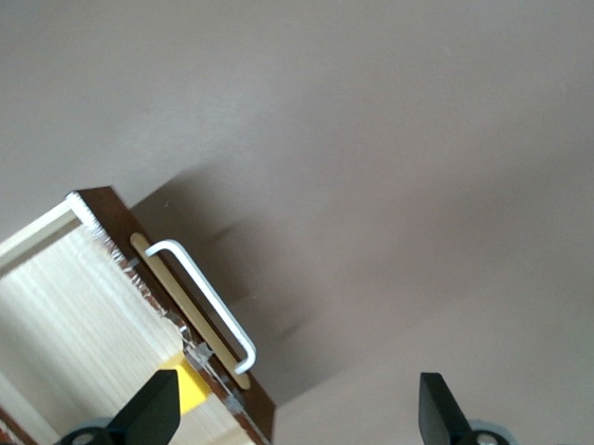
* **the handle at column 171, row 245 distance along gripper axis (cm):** 25
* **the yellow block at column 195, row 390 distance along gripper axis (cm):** 25
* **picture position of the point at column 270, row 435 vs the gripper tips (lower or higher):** lower
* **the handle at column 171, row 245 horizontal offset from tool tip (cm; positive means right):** -15
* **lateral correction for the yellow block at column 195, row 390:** left
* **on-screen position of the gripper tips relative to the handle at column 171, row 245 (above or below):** below
